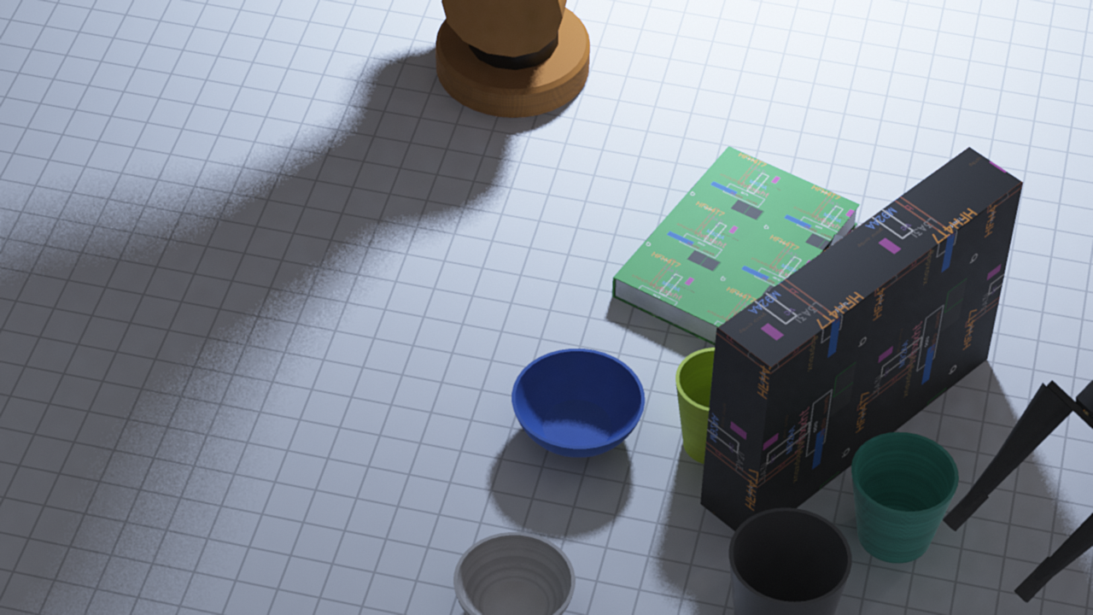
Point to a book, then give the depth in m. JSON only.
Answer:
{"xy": [730, 243], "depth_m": 2.319}

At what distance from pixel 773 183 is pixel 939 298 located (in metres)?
0.29

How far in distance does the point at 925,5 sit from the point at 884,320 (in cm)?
59.1

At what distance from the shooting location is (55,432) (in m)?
2.19

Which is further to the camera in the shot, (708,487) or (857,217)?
(857,217)

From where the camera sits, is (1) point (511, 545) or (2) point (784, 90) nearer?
(1) point (511, 545)

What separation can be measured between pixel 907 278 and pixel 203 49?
775 mm

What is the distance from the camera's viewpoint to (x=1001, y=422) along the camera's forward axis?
221.9 centimetres

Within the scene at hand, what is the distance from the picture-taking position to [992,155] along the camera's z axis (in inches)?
95.86

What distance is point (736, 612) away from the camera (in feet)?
6.59

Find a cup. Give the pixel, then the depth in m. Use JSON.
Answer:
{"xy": [901, 494], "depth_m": 2.144}

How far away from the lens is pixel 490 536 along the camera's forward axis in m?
2.08

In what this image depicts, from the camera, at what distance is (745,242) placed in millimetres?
2321

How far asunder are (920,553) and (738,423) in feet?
0.63

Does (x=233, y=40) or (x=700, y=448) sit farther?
(x=233, y=40)

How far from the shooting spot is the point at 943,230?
207.7 cm

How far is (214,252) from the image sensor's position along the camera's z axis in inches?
91.97

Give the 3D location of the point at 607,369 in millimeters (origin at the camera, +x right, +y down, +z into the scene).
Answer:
(50, 50, 2214)

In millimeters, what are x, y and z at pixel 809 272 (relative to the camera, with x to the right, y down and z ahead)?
(198, -26, 2044)
